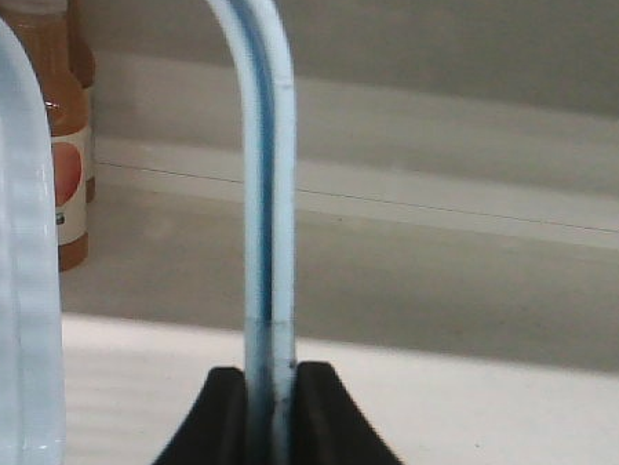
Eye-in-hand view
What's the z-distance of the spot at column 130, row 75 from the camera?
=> ~615 mm
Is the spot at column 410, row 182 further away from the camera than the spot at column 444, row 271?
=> yes
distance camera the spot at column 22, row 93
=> ~220 mm
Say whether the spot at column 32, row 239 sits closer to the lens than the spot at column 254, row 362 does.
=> no
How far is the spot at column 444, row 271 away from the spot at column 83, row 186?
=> ~291 mm
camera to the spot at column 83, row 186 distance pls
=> ~494 mm
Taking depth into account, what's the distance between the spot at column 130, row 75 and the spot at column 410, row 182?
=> ~284 mm
